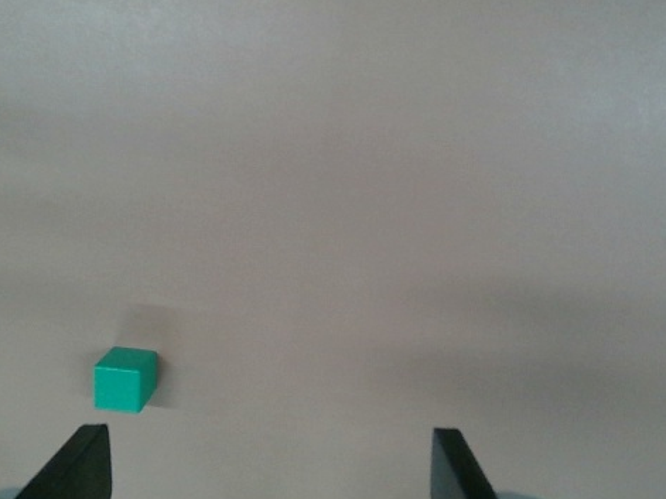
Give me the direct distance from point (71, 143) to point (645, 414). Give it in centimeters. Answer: 67.5
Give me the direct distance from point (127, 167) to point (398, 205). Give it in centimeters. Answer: 27.8
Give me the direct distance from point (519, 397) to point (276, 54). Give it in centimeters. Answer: 44.2
